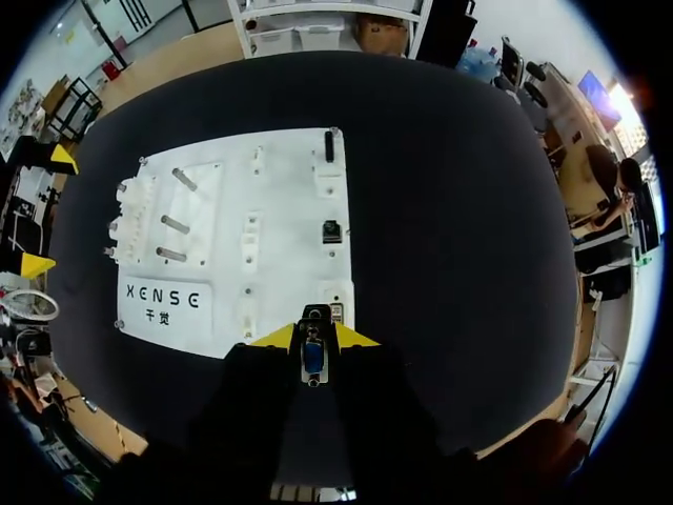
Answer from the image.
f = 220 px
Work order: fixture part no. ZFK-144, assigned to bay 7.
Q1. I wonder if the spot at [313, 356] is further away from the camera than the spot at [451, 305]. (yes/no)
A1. No.

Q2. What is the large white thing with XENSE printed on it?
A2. A white board

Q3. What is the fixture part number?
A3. ZFK-144

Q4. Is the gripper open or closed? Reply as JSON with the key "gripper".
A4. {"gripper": "closed"}

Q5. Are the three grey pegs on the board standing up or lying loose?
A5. The three grey pegs are standing up.

